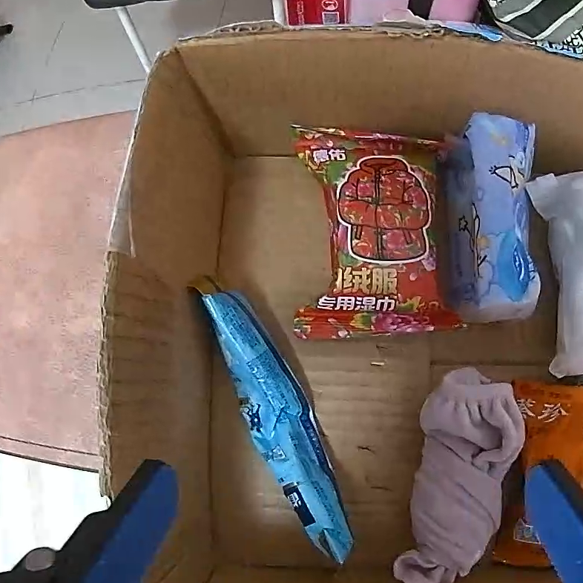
Input: Turn this photo 90° to the right: does the long blue pack at 271,414 end up above or below the red wipes pack at 380,233?
Output: above
Input: For a narrow frame that holds only half the photo, right or left, which half should go in so the red wipes pack at 380,233 is included?
Output: right
Input: Were the photo printed and hung upside down on a wall, which of the long blue pack at 271,414 or the blue tissue pack at 490,219 would be seen nearer the floor?
Output: the blue tissue pack
Input: For someone standing behind the camera and looking the same way, is the blue tissue pack at 490,219 to their right or left?
Output: right
Input: Splitting the image down the middle and listing items per half, on which half's list, left or right, does the mauve cloth at 464,474 not appear?
Output: left
